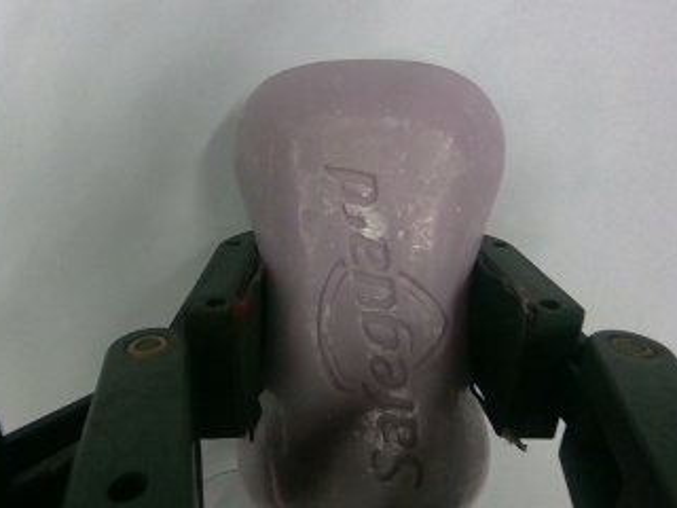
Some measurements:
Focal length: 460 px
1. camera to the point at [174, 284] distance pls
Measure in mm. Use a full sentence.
In this image, the depth of the point at [174, 284] is roughly 112 mm.
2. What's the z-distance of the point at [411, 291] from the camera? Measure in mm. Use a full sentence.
The distance from the camera to the point at [411, 291] is 79 mm.
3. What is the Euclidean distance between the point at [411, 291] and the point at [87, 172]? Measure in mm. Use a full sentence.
The actual distance between the point at [411, 291] and the point at [87, 172] is close to 83 mm.
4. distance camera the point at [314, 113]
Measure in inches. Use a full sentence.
From the lens, the point at [314, 113] is about 3.2 in away.
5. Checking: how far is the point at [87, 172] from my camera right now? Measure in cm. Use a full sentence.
In this image, the depth of the point at [87, 172] is roughly 10.8 cm.
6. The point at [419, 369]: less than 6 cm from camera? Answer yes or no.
No
